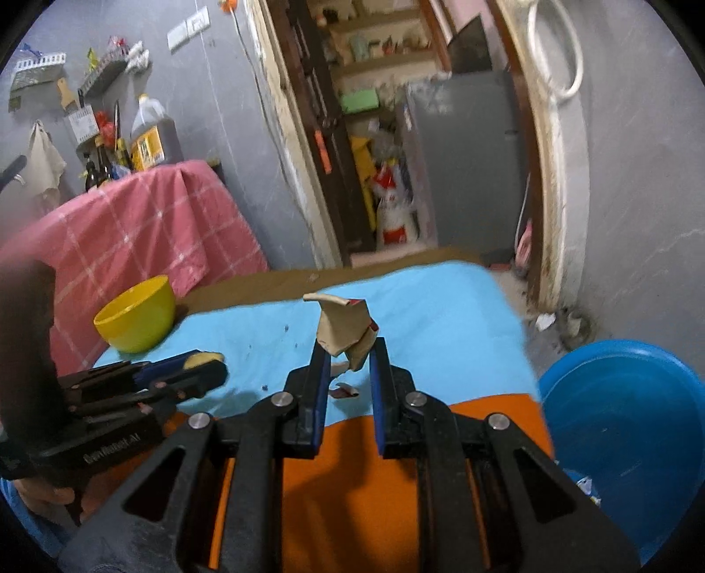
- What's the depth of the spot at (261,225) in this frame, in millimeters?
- It's roughly 761 mm from the lens.
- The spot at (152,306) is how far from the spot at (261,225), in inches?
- ~21 in
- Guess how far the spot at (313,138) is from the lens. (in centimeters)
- I'd say 72 cm.
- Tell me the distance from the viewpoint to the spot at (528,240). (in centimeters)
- About 92 cm.
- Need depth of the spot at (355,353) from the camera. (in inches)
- Depth: 5 in.
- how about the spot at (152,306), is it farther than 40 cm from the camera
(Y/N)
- N
